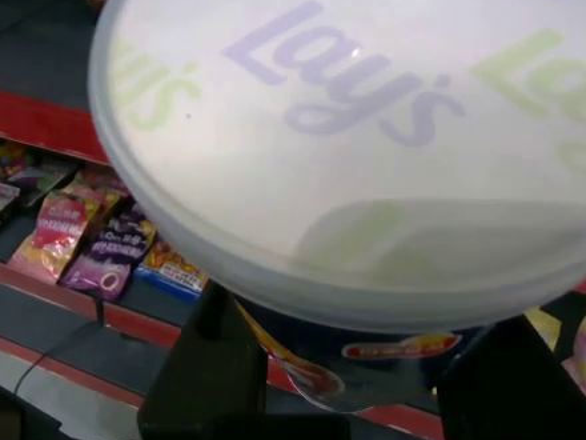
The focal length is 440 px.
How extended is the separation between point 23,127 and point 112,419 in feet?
2.877

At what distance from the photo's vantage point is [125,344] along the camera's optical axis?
110.0cm

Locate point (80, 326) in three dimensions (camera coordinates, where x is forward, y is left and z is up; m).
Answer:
(1.136, 0.538, -0.271)

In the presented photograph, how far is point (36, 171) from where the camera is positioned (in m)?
0.951

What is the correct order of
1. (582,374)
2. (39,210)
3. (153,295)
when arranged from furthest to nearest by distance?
(39,210)
(153,295)
(582,374)

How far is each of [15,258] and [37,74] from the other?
50.7cm

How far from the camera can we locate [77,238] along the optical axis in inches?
31.56

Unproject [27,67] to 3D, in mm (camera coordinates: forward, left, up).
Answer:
(434, 254, 147)

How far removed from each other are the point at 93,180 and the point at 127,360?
45.8cm

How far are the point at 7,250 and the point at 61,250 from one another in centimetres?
12.1

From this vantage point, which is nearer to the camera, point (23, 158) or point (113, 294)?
point (113, 294)

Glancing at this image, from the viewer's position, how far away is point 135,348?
1.094 metres

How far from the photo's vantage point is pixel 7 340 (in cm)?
113.5

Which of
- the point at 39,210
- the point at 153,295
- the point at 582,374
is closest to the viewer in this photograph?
the point at 582,374

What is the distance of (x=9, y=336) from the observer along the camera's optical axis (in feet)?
3.734

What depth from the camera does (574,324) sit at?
0.584 metres

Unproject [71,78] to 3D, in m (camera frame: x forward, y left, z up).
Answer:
(0.417, 0.205, 0.131)

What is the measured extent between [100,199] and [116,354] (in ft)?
1.461

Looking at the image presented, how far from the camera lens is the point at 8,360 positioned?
114.7cm

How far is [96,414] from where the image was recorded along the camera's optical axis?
1067 millimetres

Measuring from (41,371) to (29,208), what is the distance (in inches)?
19.13

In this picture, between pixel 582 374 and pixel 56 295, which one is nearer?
pixel 582 374

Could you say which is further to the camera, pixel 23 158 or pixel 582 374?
pixel 23 158
